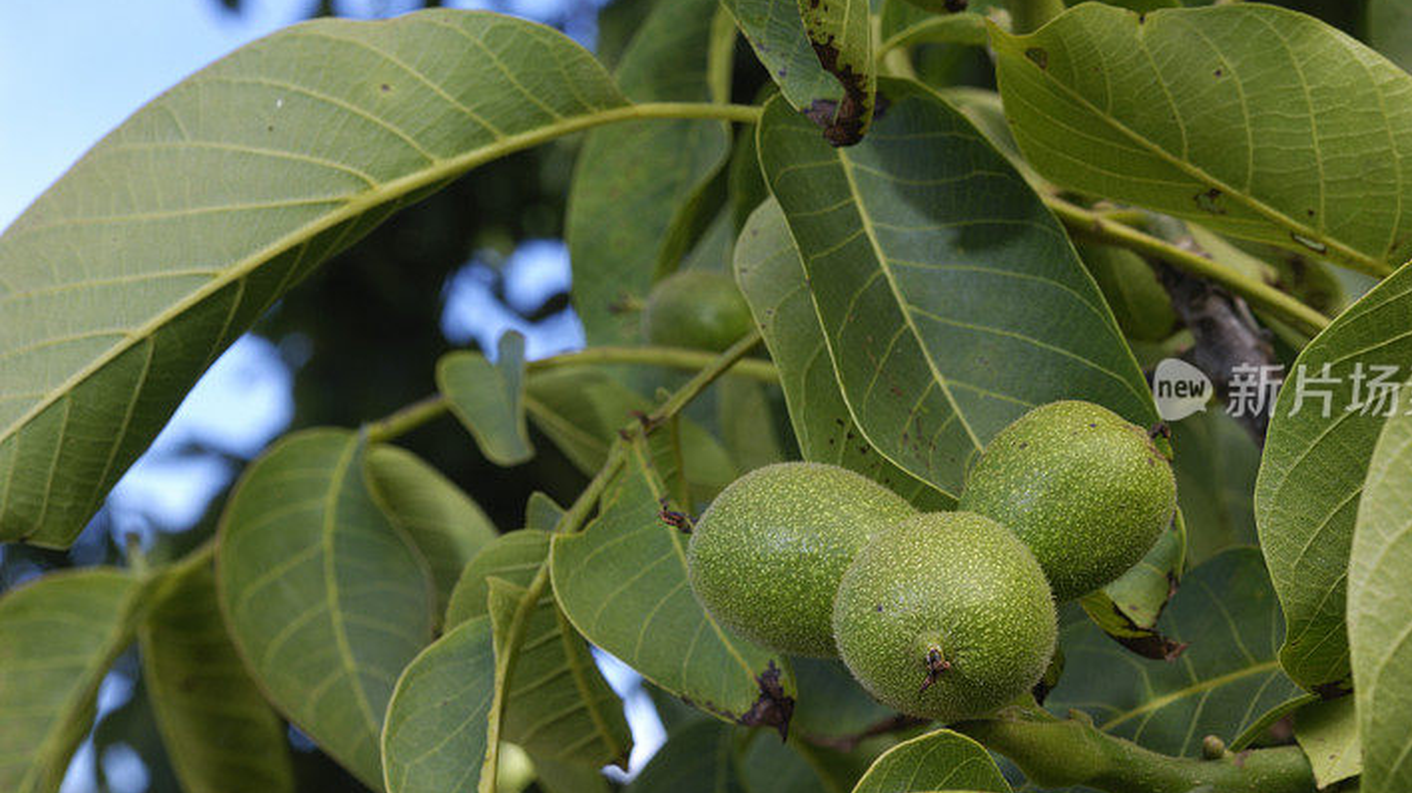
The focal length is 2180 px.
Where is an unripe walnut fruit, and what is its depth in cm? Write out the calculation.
Position in the image: (1075, 493)
Edge pixels: (986, 447), (1159, 534)
Apparent span = √((1159 − 986)² + (534 − 447)²) = 194 px
Real span ≈ 3.6 cm
Depth = focal length × real span ÷ apparent span = 2180 × 3.6 ÷ 194 = 40.5 cm
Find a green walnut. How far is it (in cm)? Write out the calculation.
Position in the image: (946, 616)
Edge pixels: (836, 604), (1058, 628)
Apparent span = √((1058 − 836)² + (628 − 604)²) = 223 px
Real span ≈ 3.9 cm
Depth = focal length × real span ÷ apparent span = 2180 × 3.9 ÷ 223 = 38.1 cm
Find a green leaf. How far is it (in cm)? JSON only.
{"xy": [1243, 128], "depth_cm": 45.7}
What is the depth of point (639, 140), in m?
0.66
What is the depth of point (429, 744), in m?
0.44
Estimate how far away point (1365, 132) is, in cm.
45.5
